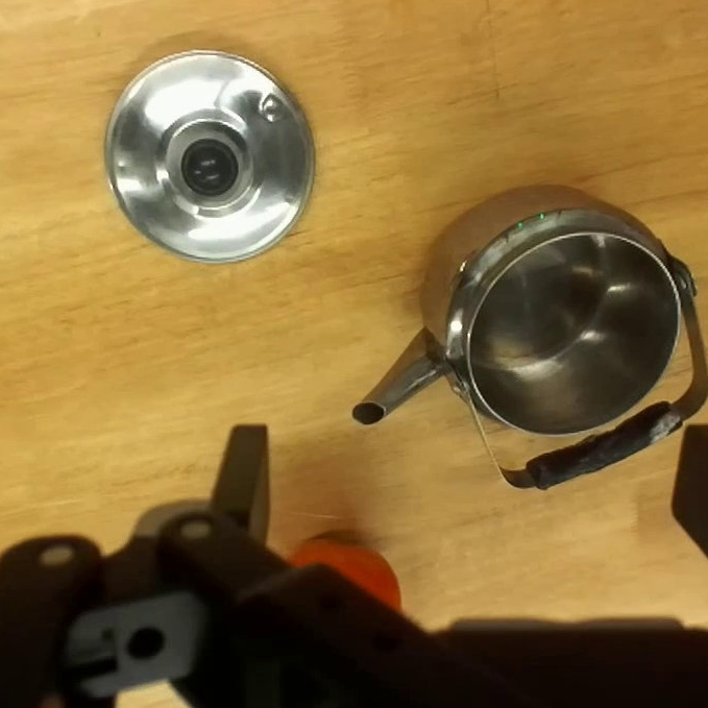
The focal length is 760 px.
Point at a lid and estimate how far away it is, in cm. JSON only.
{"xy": [211, 151], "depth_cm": 33.2}
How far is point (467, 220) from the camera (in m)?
0.366
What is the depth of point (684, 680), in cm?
8.7
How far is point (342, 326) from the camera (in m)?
0.404
